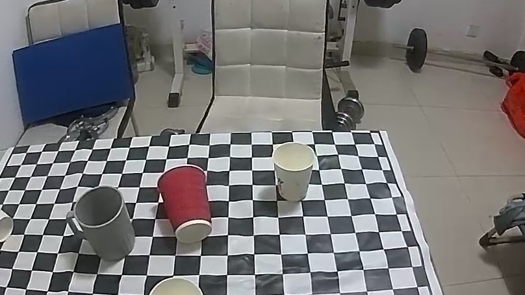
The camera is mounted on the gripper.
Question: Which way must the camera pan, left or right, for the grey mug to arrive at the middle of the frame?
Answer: left

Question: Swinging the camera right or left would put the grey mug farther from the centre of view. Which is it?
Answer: right

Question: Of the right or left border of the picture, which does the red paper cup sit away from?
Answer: right

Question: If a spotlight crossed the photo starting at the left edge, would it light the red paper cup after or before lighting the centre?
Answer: before

